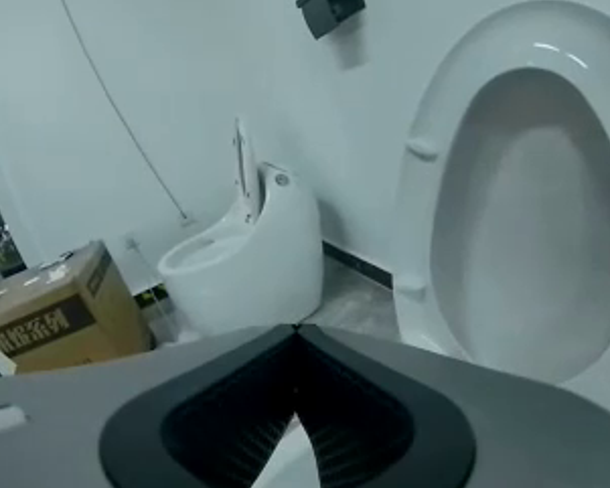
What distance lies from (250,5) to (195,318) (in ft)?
4.381

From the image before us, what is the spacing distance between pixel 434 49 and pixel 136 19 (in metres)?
1.591

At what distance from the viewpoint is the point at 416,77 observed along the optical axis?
64.8 cm

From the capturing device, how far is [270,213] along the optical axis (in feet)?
3.351

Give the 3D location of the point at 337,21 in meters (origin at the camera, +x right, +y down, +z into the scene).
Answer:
(0.087, -0.569, 0.652)

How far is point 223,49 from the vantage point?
4.795 ft

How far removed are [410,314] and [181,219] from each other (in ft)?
5.011

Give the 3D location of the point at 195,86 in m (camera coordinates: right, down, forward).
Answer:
(-0.612, -0.851, 1.474)

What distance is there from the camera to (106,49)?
1.237 meters

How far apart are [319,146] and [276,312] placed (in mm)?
675

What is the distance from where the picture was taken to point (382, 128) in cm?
84.9

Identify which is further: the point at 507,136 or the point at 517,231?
the point at 517,231

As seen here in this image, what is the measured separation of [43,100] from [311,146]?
144.8 centimetres

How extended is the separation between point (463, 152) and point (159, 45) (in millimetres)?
1707

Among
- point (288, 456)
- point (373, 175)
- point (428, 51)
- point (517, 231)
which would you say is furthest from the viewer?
point (373, 175)

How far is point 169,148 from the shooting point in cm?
153.4

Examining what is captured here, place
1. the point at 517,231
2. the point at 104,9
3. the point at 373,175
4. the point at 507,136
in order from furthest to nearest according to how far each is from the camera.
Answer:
the point at 104,9, the point at 373,175, the point at 517,231, the point at 507,136

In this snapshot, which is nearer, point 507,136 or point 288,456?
point 507,136

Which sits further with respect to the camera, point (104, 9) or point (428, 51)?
point (104, 9)

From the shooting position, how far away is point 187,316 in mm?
1173

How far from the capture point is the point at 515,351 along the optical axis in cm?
33.6

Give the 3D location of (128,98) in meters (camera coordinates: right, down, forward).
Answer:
(-0.954, -0.743, 1.369)

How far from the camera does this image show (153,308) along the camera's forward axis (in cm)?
168.2
